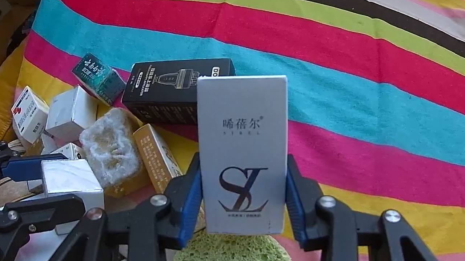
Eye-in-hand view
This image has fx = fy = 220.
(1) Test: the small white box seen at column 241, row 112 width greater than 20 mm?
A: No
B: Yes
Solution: B
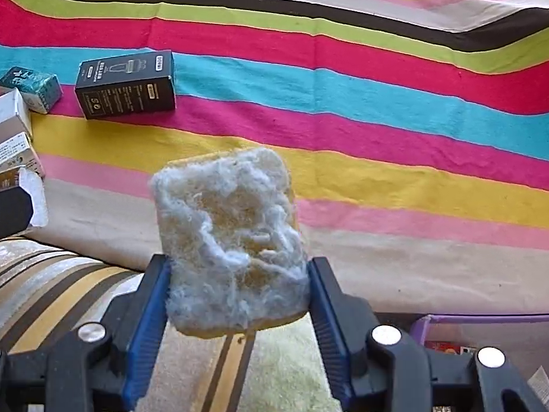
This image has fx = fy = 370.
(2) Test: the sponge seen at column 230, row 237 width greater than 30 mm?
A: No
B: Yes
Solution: B
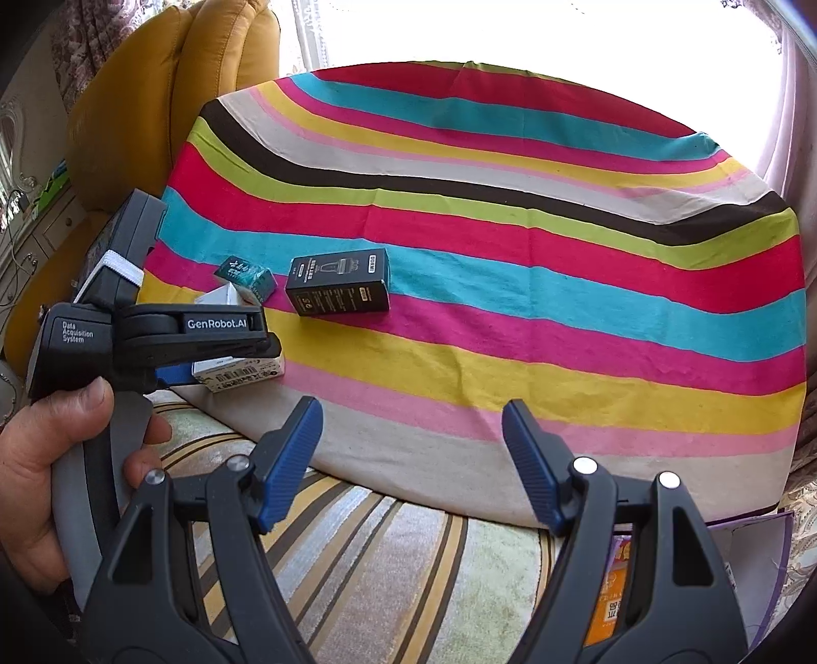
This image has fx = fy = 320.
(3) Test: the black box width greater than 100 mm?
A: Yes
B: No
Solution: B
